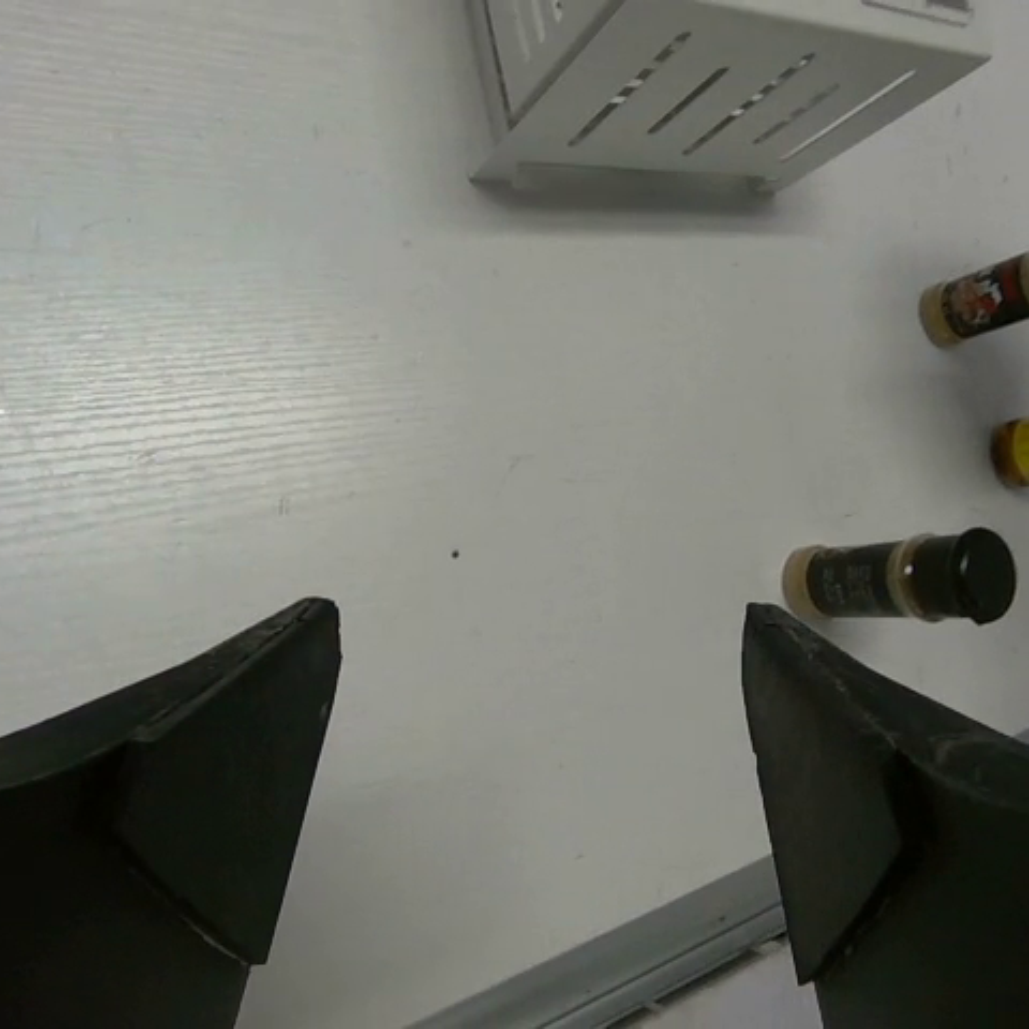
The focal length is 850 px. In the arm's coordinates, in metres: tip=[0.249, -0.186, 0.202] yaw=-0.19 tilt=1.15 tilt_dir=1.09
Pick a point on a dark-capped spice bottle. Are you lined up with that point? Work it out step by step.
Dark-capped spice bottle: at (922, 577)
Where the gripper would land if lowered vertically: (281, 644)
Error right in the image ≈ 0.245 m
Error up in the image ≈ 0.032 m
Image right, in the arm's axes = (cos(yaw), sin(yaw)) = (cos(-0.19), sin(-0.19)) = (0.982, -0.189)
Image up, in the arm's axes = (-sin(yaw), cos(yaw)) = (0.189, 0.982)
Move = error right · image right + error up · image up = 0.245 · (0.982, -0.189) + 0.032 · (0.189, 0.982) = (0.247, -0.015) m
Target = tip + move = (0.249, -0.186) + (0.247, -0.015) = (0.496, -0.201) m
Length of the move = √(0.247² + (-0.015)²) = 0.247 m
Lined up (within 0.02 m)? 0.247 ≥ 0.02, so no
